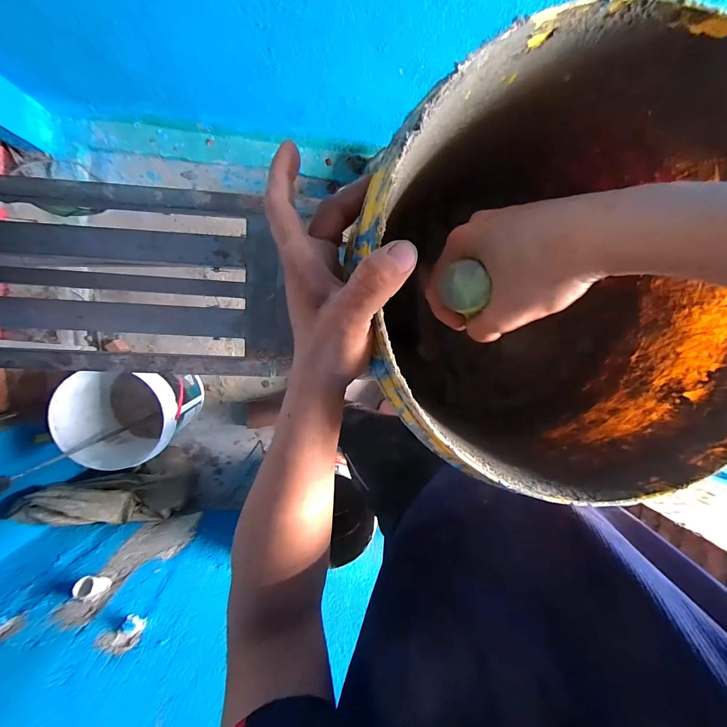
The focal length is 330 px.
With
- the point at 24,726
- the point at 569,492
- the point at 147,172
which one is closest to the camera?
the point at 569,492

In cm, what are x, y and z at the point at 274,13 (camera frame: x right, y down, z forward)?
(-18.8, -73.5, 69.3)

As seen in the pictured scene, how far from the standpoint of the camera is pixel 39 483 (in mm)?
912

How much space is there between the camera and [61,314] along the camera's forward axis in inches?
21.42

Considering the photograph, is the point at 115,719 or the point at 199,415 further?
the point at 199,415

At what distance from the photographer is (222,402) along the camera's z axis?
4.241ft

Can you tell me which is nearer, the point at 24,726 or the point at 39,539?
the point at 24,726

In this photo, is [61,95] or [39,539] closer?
[39,539]

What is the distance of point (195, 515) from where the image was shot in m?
1.17

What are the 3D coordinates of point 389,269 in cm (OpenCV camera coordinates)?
(1.4, -5.1, 17.9)

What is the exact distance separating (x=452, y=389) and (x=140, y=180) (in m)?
1.45

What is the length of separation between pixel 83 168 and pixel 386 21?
3.734 ft

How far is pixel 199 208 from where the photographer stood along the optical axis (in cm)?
48.8

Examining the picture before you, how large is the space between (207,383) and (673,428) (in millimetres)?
1296

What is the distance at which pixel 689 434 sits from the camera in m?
0.26

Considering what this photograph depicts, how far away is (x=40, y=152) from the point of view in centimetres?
112.6

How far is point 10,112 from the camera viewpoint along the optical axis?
1.02 meters

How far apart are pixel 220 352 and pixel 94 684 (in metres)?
0.90

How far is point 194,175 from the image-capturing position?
50.12 inches

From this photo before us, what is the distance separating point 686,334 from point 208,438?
1366mm

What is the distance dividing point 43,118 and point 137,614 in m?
1.52

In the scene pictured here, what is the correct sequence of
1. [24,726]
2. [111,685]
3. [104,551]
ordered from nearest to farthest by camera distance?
[24,726] → [111,685] → [104,551]

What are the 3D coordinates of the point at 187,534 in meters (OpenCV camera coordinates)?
(-0.595, 0.577, 1.114)
